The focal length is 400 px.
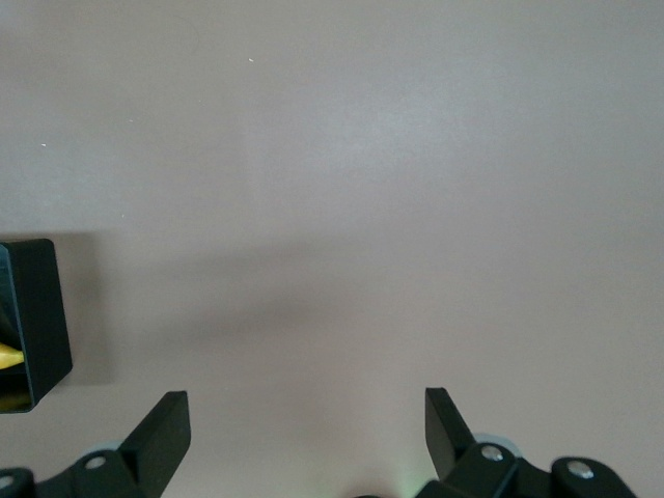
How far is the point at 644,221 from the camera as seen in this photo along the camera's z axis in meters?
0.61

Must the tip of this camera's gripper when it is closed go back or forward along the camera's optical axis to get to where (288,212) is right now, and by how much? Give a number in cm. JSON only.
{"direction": "forward", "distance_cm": 44.2}

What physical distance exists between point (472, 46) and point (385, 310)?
0.41 meters

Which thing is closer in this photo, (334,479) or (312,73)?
(312,73)

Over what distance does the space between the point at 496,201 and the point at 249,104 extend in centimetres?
39.3

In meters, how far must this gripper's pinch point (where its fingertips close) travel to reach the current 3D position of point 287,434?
0.56

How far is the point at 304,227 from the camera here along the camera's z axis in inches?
24.01

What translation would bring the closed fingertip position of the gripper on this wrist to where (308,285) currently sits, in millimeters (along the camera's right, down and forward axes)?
(-30, -5, 461)

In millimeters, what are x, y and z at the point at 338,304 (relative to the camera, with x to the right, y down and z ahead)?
(6, 84, 630)

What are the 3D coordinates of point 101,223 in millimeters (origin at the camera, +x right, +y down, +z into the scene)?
(-356, -41, 608)

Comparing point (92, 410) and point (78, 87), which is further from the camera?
point (92, 410)

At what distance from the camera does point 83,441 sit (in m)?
0.67

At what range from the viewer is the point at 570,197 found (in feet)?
1.98

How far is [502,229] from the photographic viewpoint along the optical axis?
610 mm

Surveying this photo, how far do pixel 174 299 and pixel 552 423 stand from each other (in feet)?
2.14

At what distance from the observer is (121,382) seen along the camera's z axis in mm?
653

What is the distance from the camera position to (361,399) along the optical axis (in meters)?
0.66

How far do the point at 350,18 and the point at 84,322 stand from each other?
2.014 feet

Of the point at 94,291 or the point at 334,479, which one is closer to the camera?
the point at 94,291

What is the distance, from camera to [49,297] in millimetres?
586

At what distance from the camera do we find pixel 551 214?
1.989 ft

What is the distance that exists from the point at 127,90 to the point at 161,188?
0.478ft

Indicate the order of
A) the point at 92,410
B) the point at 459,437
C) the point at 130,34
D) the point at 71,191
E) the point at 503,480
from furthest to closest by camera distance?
the point at 92,410 → the point at 71,191 → the point at 130,34 → the point at 459,437 → the point at 503,480

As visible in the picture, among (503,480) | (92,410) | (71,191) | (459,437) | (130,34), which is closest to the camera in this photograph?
(503,480)

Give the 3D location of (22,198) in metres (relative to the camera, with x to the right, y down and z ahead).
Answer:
(-0.473, -0.079, 0.601)

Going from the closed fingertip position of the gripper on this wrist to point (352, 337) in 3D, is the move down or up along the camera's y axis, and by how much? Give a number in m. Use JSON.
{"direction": "down", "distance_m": 0.079}

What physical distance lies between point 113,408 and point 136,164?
0.40m
